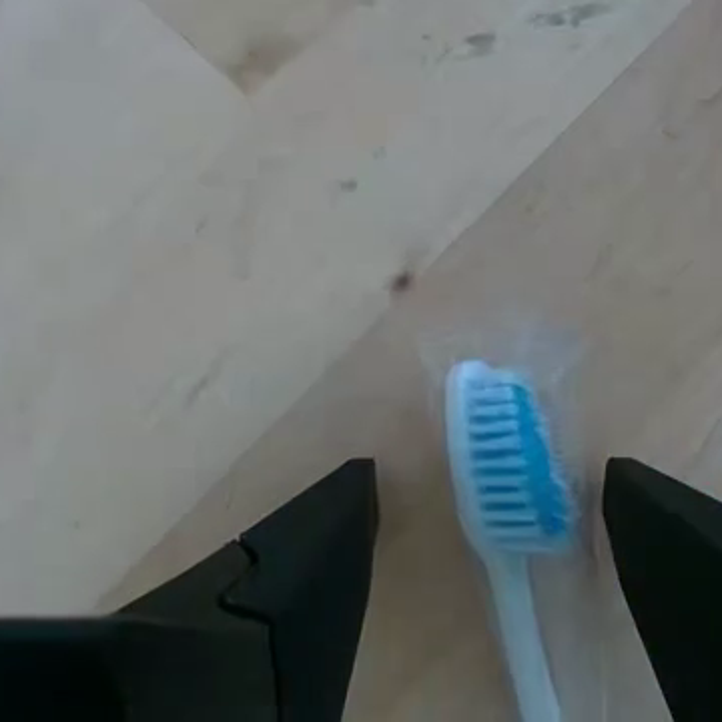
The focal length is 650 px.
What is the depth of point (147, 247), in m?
0.11
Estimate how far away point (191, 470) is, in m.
0.10
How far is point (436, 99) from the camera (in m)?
0.12
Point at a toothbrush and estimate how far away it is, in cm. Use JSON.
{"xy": [508, 472], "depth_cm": 9.5}
